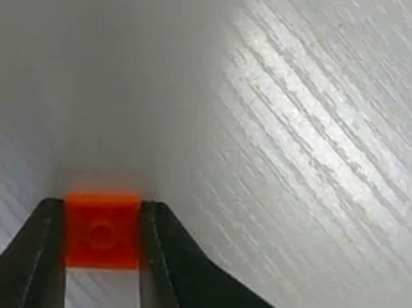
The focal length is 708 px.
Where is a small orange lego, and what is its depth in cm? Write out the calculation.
Location: (103, 226)
Endpoints: (103, 194), (103, 269)
Span in the image = 269 - 194 = 75 px
Real span ~ 1.6 cm
Depth = focal length * real span / span in the image = 708 * 1.6 / 75 = 15.1 cm
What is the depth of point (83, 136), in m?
0.146
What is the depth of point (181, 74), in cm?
14.2
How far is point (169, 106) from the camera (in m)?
0.144
